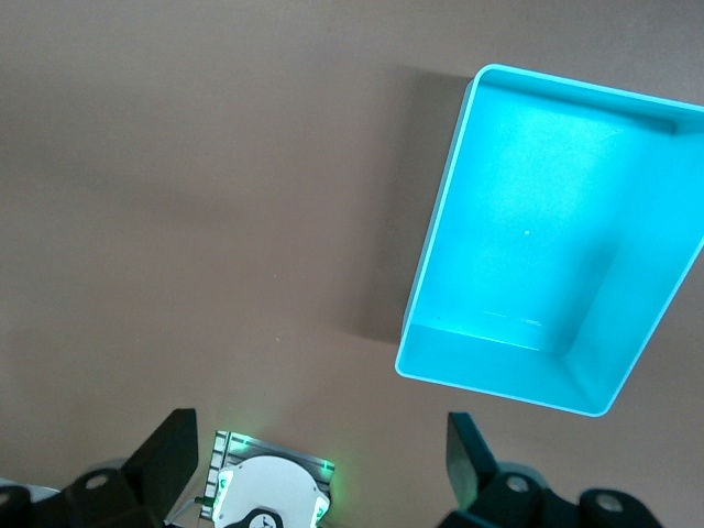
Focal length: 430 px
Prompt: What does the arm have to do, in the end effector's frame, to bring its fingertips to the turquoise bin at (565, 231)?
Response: Right by 10.2 inches / up by 2.4 inches / forward by 13.2 inches

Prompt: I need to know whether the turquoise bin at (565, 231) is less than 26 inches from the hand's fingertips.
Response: Yes

